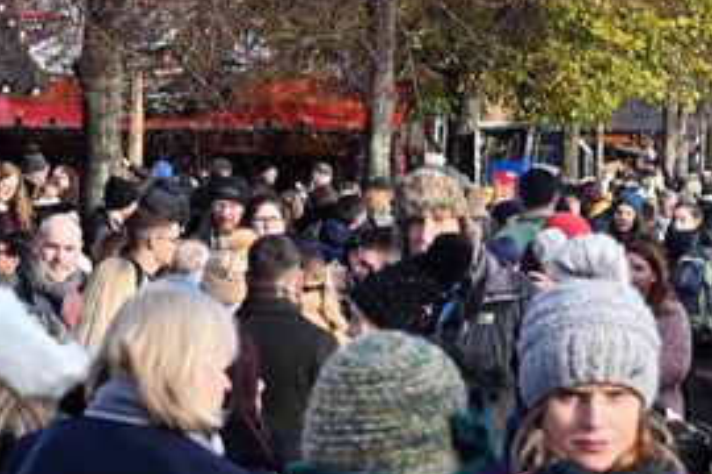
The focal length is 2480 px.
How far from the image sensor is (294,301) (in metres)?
9.50

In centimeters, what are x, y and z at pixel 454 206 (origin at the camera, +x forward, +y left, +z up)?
(1156, -46, 14)

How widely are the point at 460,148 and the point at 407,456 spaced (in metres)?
36.0

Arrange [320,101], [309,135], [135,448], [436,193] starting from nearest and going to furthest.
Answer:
[135,448], [436,193], [320,101], [309,135]

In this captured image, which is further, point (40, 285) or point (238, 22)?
point (238, 22)

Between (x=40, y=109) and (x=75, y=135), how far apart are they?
110 inches

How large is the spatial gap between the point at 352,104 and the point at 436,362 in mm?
37407

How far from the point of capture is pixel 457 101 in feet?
120

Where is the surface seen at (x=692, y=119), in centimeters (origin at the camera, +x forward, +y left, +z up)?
(6899, -937, 327)

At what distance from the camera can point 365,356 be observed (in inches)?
151

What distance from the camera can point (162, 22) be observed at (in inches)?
679

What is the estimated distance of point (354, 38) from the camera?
88.0 feet

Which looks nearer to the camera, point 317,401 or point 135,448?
point 317,401

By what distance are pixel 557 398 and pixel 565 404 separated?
0.02 m

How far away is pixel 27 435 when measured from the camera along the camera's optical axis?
18.8 feet

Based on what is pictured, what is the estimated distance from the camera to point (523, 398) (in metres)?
5.39

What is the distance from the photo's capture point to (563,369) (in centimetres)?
515

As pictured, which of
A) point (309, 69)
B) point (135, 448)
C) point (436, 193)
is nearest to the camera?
point (135, 448)

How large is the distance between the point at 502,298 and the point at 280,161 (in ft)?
119

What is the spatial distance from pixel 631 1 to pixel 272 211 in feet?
60.3

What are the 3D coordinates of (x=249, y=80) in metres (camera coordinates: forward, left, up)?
(28.26, 1.22, 1.79)

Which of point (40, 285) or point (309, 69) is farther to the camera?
point (309, 69)

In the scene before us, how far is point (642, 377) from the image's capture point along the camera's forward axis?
5.19 m
